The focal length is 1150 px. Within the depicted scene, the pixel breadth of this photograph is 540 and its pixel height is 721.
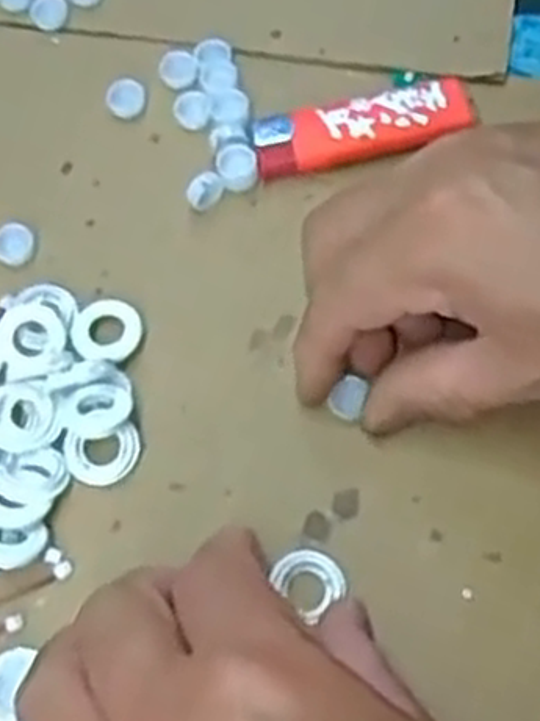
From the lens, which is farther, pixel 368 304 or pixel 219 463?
pixel 219 463

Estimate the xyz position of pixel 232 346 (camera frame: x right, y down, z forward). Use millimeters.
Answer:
(-13, -5, 396)

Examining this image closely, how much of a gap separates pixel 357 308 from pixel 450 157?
5.2 centimetres

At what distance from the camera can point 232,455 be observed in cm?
38.2

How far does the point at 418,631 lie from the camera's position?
1.183 ft

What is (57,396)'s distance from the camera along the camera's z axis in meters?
0.378

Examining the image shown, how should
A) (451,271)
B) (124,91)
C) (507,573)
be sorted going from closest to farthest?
(451,271)
(507,573)
(124,91)

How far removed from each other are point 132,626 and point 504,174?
0.502 ft

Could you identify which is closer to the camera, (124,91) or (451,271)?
(451,271)

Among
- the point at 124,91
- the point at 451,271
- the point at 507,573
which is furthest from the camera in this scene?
the point at 124,91

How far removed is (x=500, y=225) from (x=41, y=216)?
179mm

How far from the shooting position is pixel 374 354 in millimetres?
377

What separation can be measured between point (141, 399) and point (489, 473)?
114mm

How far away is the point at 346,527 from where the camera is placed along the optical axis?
0.372 meters

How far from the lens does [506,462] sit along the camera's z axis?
374 millimetres

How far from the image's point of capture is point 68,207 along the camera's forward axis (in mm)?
417

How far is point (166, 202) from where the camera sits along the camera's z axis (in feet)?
1.364

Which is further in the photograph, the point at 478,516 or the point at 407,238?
the point at 478,516

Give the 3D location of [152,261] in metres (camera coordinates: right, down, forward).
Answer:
(-0.041, -0.035, 0.407)

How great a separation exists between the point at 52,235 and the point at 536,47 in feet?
0.647

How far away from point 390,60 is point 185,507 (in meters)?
0.183

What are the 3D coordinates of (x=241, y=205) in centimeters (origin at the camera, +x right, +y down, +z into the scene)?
(-1.0, -5.6, 41.4)

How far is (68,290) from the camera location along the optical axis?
40.3 cm
